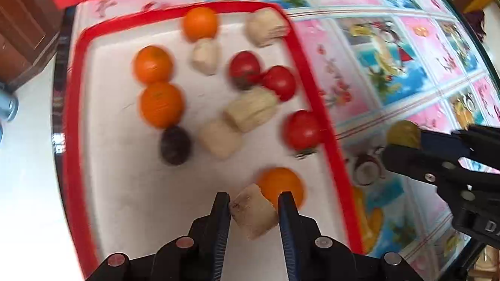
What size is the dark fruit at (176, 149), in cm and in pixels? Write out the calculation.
Real size: about 2.8 cm
Edges: (176, 126), (176, 165)
Size in the image = 165 - 126 = 39 px
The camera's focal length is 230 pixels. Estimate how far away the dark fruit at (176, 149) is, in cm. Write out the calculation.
Depth = focal length * real size / size in the image = 230 * 2.8 / 39 = 16.5 cm
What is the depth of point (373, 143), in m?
0.212
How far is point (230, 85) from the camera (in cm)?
19.9
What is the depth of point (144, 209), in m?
0.157
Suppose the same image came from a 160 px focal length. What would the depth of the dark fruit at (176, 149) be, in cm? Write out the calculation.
Depth = focal length * real size / size in the image = 160 * 2.8 / 39 = 11.5 cm
